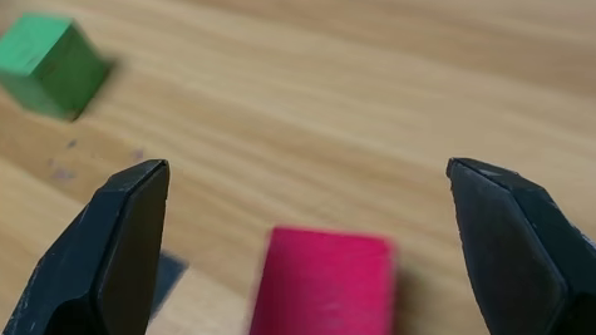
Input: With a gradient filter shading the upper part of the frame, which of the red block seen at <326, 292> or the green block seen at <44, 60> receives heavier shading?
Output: The green block
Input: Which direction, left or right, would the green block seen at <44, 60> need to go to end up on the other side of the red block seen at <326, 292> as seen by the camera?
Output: Right
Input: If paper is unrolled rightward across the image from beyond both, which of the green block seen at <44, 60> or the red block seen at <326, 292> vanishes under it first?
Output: The green block
